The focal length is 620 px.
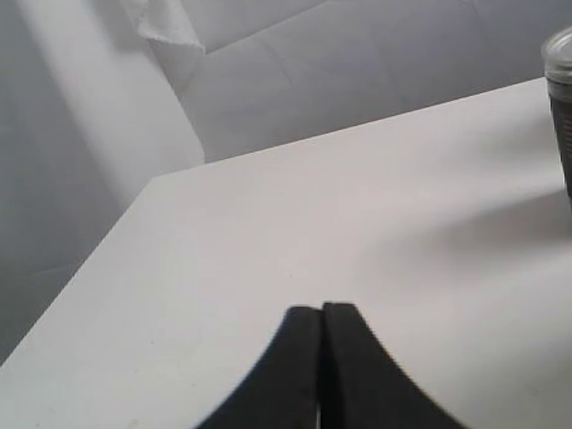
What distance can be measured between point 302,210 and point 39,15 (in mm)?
425

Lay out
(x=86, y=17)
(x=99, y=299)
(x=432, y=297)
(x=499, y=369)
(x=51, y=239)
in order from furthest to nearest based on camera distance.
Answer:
(x=51, y=239) → (x=86, y=17) → (x=99, y=299) → (x=432, y=297) → (x=499, y=369)

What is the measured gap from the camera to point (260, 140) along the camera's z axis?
2.988 ft

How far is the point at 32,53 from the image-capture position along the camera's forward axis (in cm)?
78.8

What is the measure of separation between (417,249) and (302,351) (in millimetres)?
367

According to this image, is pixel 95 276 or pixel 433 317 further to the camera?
pixel 95 276

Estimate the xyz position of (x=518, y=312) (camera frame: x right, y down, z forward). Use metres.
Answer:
(0.138, 0.058, 0.364)

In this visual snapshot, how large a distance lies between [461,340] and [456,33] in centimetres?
53.3

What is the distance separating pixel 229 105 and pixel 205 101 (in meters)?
0.03

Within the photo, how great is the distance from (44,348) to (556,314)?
0.41m

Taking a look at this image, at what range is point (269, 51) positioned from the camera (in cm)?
83.0

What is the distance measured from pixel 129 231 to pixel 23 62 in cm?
29.3

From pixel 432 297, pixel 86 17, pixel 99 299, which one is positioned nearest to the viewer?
pixel 432 297

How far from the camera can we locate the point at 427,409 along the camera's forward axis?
7.7cm

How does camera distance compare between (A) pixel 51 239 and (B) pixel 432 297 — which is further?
(A) pixel 51 239

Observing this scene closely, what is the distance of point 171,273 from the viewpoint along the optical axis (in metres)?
0.56

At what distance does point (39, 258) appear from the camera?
99.5 centimetres

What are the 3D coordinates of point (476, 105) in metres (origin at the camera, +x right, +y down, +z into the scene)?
(0.190, -0.109, 0.610)

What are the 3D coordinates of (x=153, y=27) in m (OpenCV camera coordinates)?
(-0.166, -0.236, 0.793)

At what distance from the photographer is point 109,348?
501mm

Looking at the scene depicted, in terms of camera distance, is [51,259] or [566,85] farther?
[51,259]

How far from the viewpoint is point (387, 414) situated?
0.254 feet

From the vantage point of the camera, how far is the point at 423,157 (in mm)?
561
